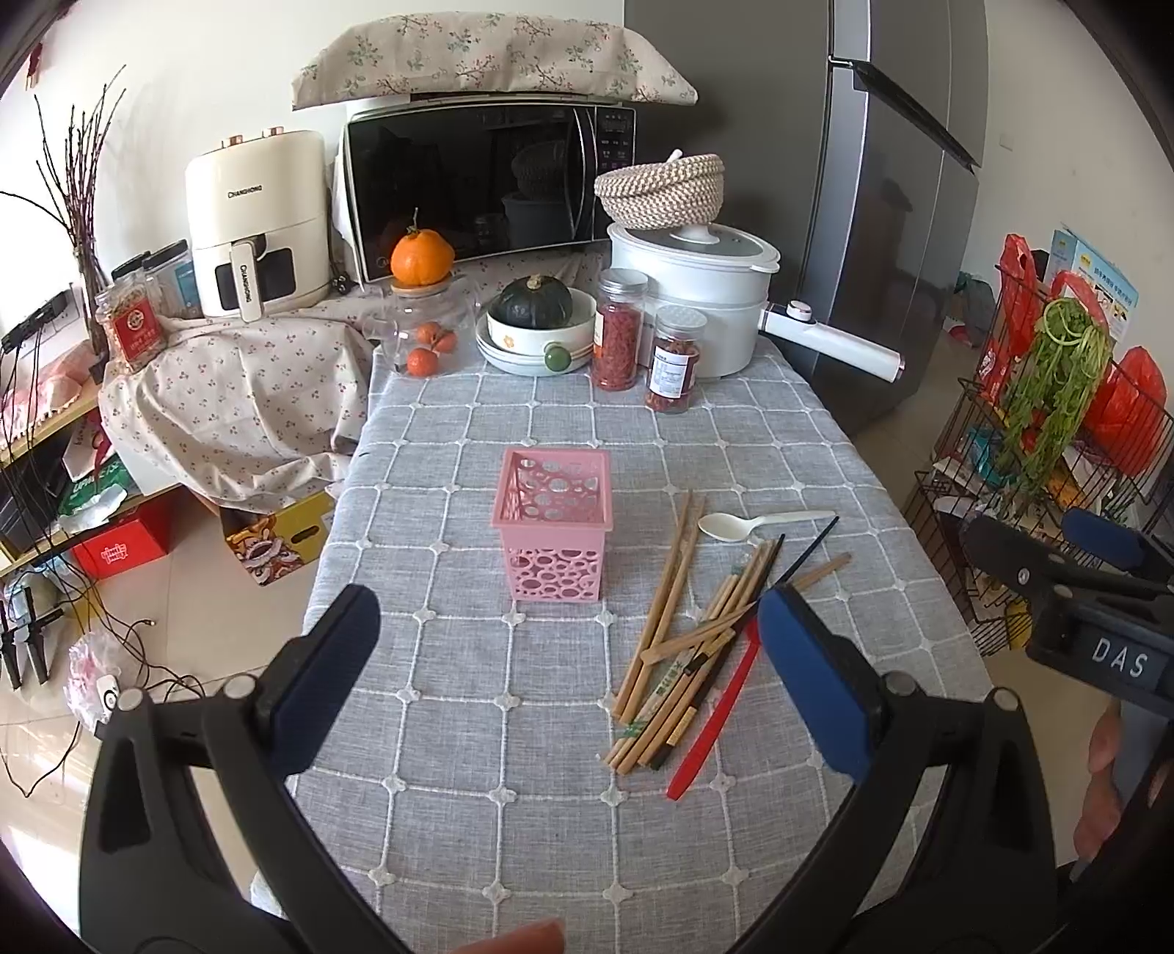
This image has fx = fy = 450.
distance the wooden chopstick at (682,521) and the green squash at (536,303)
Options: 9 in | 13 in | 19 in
13 in
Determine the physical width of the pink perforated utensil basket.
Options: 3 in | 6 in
3 in
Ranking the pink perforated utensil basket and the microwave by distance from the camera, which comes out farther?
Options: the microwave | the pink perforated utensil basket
the microwave
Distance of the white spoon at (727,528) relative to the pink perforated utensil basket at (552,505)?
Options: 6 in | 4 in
6 in
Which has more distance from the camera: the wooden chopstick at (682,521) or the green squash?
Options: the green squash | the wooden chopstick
the green squash
